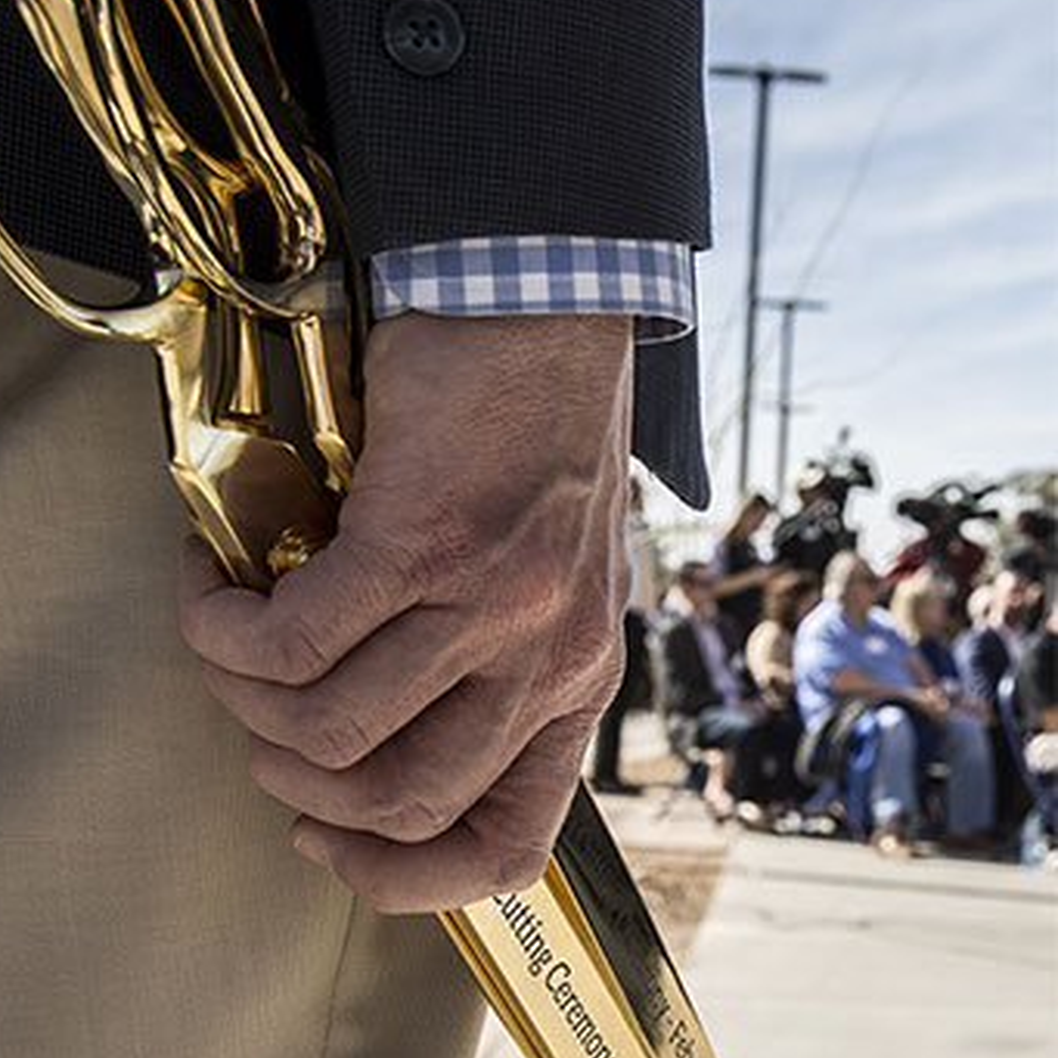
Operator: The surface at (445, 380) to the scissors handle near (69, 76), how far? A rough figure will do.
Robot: 11 cm
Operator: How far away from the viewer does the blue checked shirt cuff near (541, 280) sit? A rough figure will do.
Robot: 68 cm
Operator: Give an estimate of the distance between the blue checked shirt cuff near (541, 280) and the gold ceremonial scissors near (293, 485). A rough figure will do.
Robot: 7 cm
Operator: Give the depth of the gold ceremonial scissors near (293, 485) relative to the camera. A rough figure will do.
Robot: 71 cm
